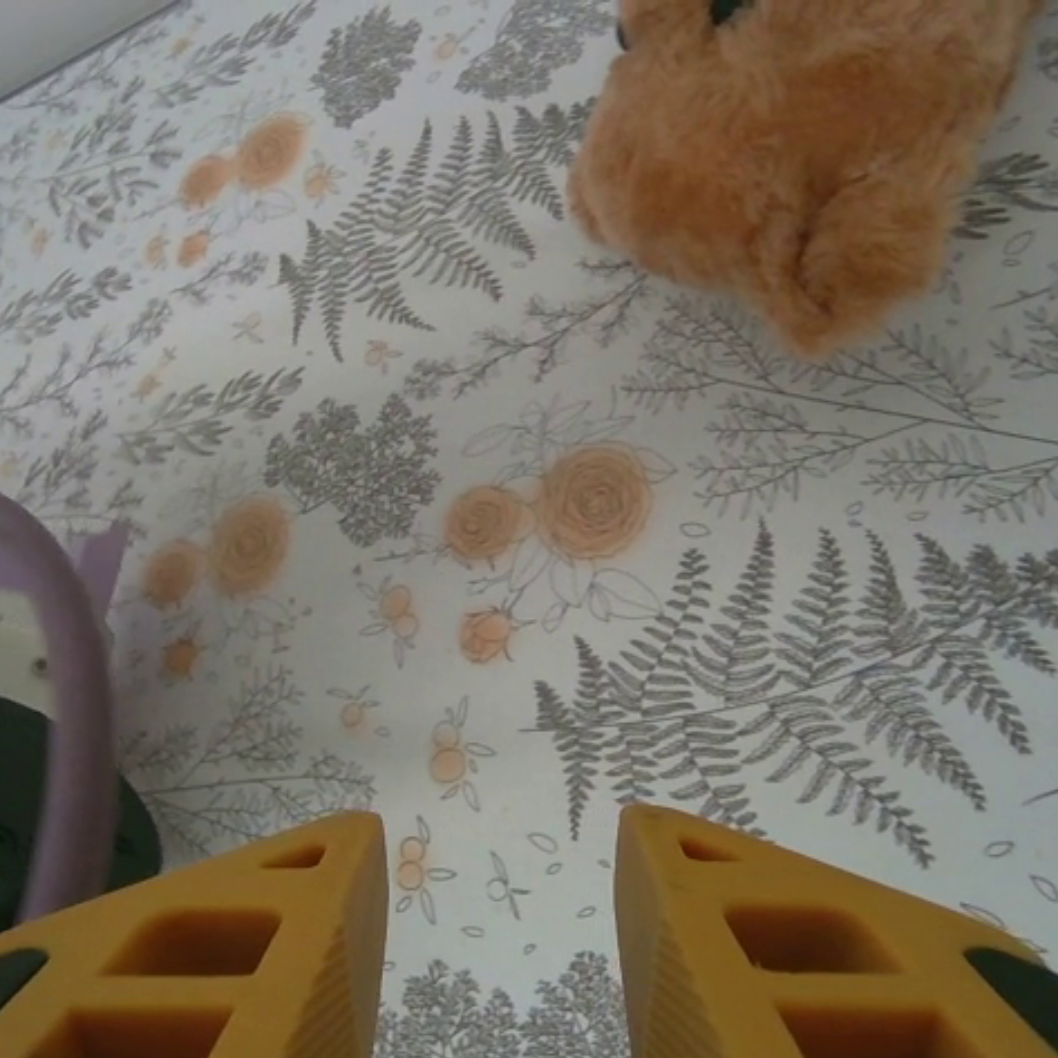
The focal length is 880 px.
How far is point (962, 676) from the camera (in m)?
0.230
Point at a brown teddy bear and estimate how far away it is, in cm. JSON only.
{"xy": [797, 135], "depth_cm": 20.8}
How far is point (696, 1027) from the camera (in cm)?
6.1
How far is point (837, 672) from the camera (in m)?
0.244
